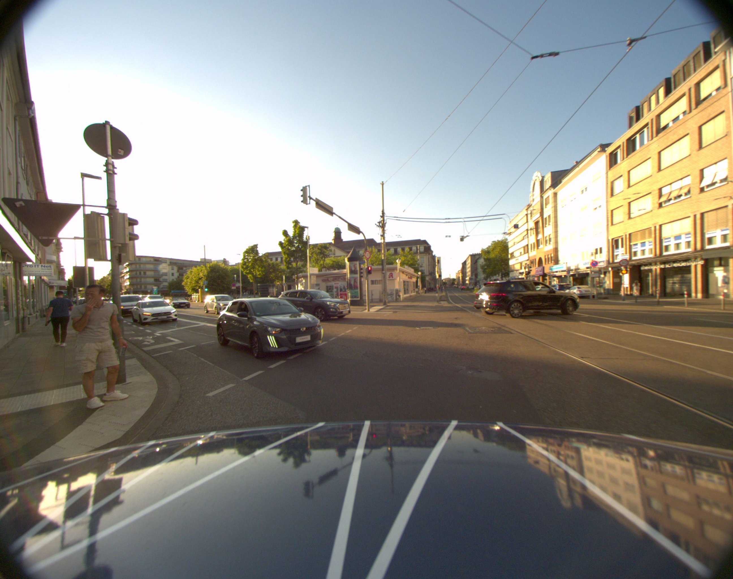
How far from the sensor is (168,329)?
540 inches

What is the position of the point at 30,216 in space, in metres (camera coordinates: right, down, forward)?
(-5.30, -1.20, 4.05)

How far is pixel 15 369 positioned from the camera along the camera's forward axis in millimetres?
6284

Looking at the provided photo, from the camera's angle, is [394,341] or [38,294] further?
[38,294]

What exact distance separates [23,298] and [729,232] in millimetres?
40156

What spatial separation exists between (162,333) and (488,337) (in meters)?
14.5

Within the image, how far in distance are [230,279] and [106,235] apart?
4979 centimetres

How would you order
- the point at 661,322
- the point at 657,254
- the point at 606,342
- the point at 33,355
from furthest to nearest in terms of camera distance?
the point at 657,254 → the point at 661,322 → the point at 33,355 → the point at 606,342

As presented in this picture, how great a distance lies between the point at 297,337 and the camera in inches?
247

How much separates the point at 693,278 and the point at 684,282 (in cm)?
137

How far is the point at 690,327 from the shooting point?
28.7 feet

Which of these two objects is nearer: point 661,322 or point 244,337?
point 244,337

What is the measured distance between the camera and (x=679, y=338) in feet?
23.8

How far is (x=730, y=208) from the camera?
16.7 m

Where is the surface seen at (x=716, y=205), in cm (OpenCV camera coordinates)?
(2370, -593, 1752)

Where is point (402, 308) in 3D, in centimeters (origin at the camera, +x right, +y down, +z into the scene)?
(270, 126, 2032)

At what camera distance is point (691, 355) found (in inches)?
222

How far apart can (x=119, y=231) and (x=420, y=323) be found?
408 inches

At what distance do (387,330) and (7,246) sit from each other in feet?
39.6

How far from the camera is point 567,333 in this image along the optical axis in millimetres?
8524

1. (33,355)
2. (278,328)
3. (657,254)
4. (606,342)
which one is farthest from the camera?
(657,254)

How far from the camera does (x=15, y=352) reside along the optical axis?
8.14 m
